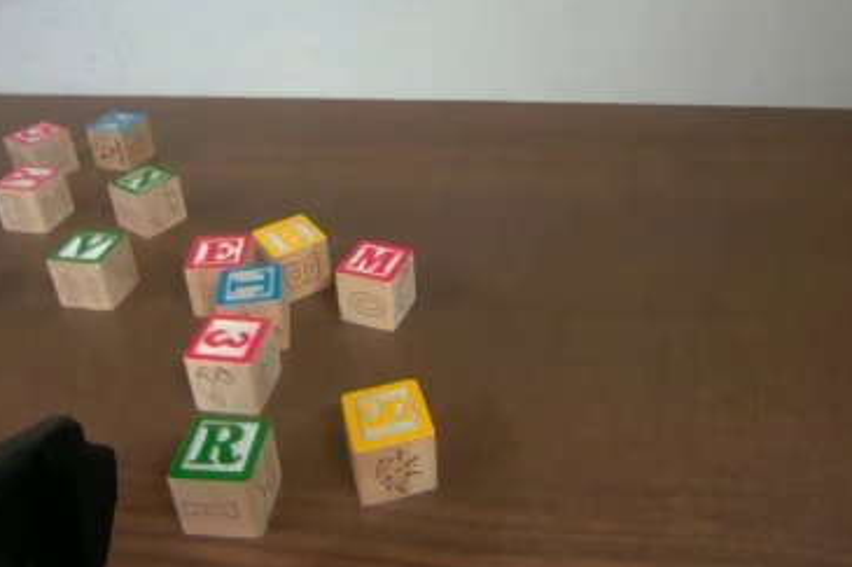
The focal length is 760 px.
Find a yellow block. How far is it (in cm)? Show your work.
Location: (388, 421)
Edge pixels: (349, 424), (426, 407)
Size in pixels = √((426 − 349)² + (424 − 407)²) = 79 px
Real size ≈ 3.0 cm
Depth = focal length × real size ÷ size in pixels = 760 × 3.0 ÷ 79 = 28.9 cm
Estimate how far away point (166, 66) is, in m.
0.64
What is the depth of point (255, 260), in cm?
39.4
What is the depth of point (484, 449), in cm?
31.3
